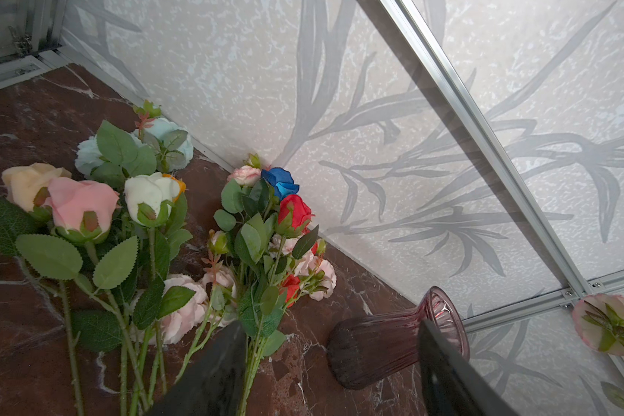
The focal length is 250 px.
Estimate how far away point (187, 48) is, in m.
0.40
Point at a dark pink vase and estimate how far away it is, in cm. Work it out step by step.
Location: (373, 348)
Opposite edges: (327, 356), (460, 320)
Size in the image = √((460 − 327)² + (356 − 320)²) = 138 px
True size ≈ 22.8 cm
Distance from the camera = focal length × true size ÷ size in the image = 250 × 22.8 ÷ 138 = 41.3 cm
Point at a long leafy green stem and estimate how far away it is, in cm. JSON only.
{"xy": [62, 284], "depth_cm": 24.6}
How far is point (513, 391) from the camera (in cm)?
69.1
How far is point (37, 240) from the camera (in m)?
0.23
